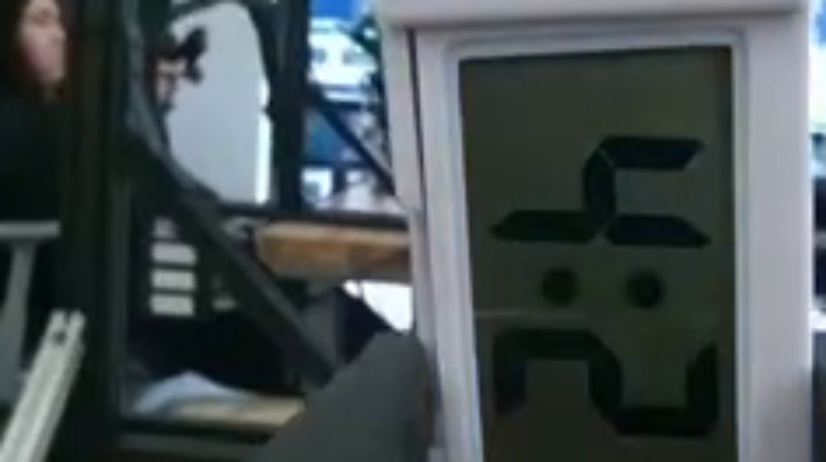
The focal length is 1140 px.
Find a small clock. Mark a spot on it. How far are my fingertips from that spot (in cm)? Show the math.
Where the fingertips would meet: pixel (632, 391), depth ≈ 10.9 cm
Small clock: pixel (593, 71), depth ≈ 9.7 cm
Ahead = object depth − fingertip depth = 9.7 − 10.9 = -1.2 cm
Right of the fingertips ≈ -0.5 cm
Down from the fingertips ≈ -2.9 cm
Straight-line distance = √(ahead² + right² + down²) = √((-1.2)² + (-0.5)² + (-2.9)²) = 3.2 cm
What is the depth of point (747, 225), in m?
0.10
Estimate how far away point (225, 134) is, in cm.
269.9
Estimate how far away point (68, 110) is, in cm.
74.2
